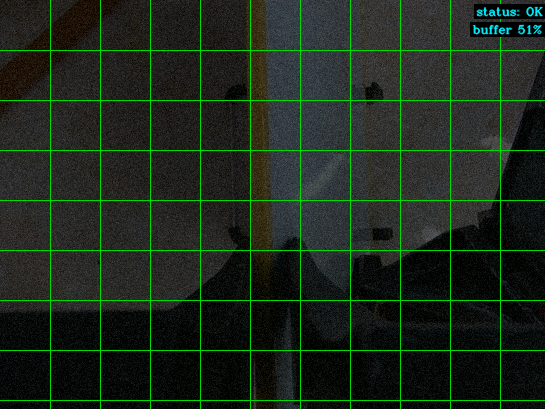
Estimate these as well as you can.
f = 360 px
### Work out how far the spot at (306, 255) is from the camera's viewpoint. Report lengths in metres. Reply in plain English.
The range from the camera to the spot at (306, 255) is 0.124 m.

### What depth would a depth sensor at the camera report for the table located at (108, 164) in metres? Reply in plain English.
From the lens, the table located at (108, 164) is about 0.322 m away.

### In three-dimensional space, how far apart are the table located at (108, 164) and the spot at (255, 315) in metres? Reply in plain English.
Straight-line distance, the table located at (108, 164) to the spot at (255, 315): 0.257 m.

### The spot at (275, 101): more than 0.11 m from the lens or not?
Yes

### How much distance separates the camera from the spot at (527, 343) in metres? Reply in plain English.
The depth at the spot at (527, 343) is 0.033 m.

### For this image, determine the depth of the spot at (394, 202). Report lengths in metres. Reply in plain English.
In this image, the depth of the spot at (394, 202) is roughly 0.411 m.

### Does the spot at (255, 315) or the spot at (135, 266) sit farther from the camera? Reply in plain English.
From the camera's viewpoint, the farther of the spot at (255, 315) and the spot at (135, 266) is the spot at (135, 266).

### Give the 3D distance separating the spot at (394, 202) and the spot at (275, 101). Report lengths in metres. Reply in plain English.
The segment joining the spot at (394, 202) and the spot at (275, 101) has a length of 0.306 m.

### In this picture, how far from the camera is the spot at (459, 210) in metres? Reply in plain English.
The spot at (459, 210) has a depth from the camera of 0.440 m.

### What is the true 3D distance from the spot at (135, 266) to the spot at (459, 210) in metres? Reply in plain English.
Going straight from the spot at (135, 266) to the spot at (459, 210) covers 0.375 m.

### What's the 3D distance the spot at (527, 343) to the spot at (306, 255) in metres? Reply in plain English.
The distance from the spot at (527, 343) to the spot at (306, 255) is 0.093 m.

